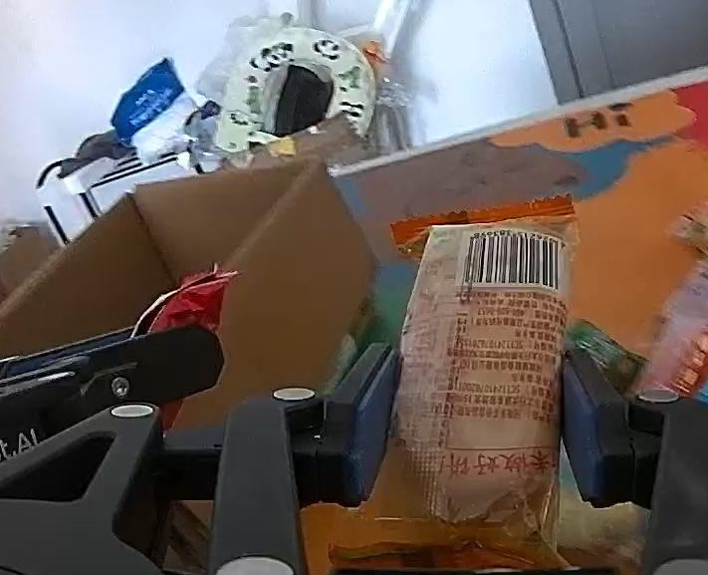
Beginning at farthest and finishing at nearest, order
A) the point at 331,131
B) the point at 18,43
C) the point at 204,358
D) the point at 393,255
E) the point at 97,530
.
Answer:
the point at 18,43 > the point at 331,131 > the point at 393,255 > the point at 204,358 > the point at 97,530

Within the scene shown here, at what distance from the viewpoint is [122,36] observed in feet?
6.822

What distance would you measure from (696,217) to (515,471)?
276 mm

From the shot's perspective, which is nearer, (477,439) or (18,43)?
(477,439)

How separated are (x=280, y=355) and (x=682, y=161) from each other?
0.281 metres

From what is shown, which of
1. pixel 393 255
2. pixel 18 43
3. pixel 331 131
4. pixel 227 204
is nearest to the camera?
pixel 227 204

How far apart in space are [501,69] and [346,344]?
1.698m

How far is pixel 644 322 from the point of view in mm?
329

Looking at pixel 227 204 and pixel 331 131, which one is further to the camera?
pixel 331 131

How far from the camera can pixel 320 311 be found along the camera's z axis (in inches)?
14.20

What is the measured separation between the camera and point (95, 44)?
6.946ft

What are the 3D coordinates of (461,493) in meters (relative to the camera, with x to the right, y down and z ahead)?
(0.017, 0.035, 0.122)

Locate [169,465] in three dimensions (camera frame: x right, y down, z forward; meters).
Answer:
(-0.024, 0.024, 0.094)

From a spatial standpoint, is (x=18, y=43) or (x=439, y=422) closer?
(x=439, y=422)

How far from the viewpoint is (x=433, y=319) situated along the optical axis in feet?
0.464

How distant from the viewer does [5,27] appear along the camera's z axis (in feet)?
7.050

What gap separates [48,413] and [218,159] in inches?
71.83

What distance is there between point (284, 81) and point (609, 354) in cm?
157.1

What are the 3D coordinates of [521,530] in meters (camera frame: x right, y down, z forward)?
(0.027, 0.041, 0.118)

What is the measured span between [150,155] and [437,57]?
86.5cm

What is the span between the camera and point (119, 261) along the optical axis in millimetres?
447

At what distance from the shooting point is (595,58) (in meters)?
1.850

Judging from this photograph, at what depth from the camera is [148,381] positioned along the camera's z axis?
0.150 meters
